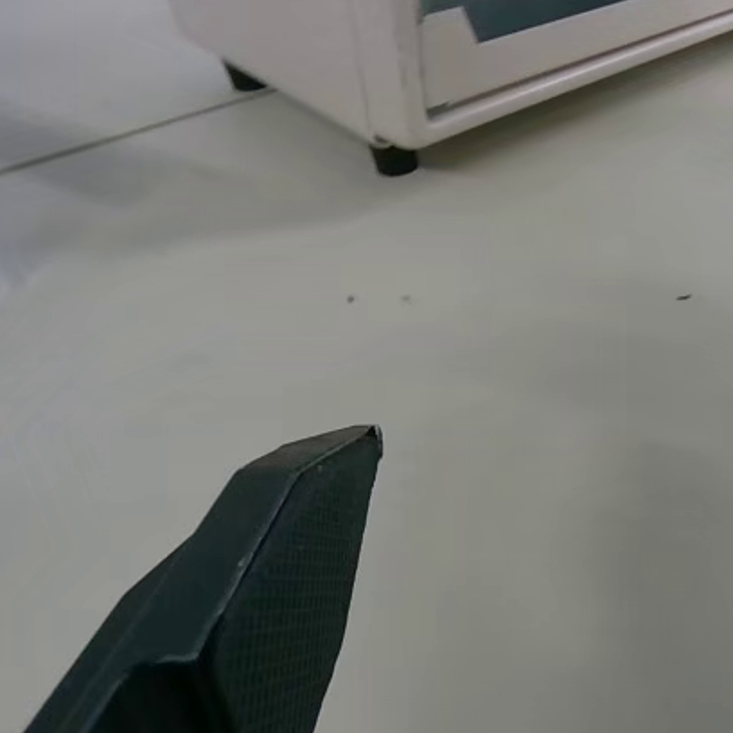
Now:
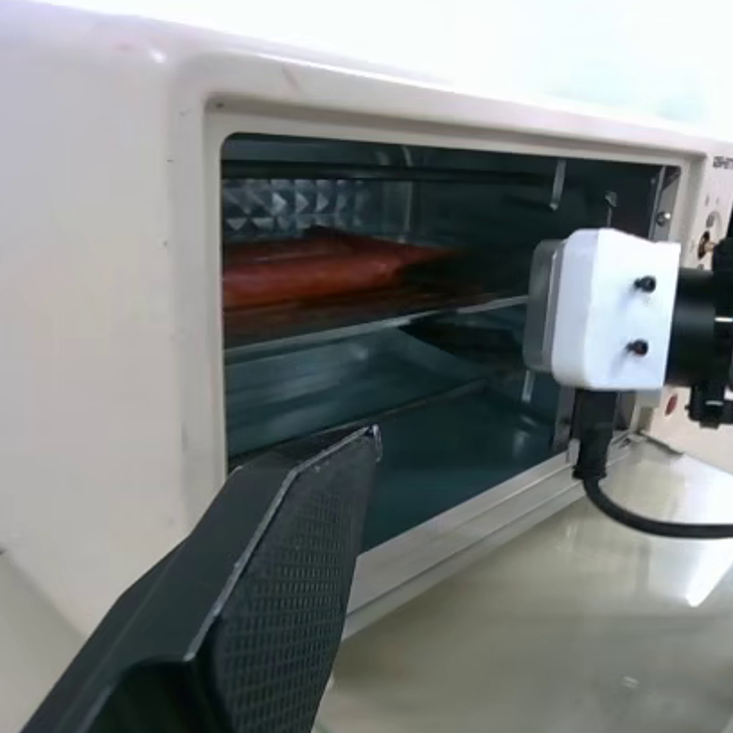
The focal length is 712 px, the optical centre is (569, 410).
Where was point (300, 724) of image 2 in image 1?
on the gripper
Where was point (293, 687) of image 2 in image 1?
on the gripper
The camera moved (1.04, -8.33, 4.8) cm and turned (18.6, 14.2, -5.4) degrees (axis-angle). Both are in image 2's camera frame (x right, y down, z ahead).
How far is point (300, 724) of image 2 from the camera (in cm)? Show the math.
Same point in image 1: it moves with the camera, so can't triangulate
Estimated depth ≈ 7.2 cm
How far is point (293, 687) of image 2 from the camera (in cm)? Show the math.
Same point in image 1: it moves with the camera, so can't triangulate
Estimated depth ≈ 7.1 cm
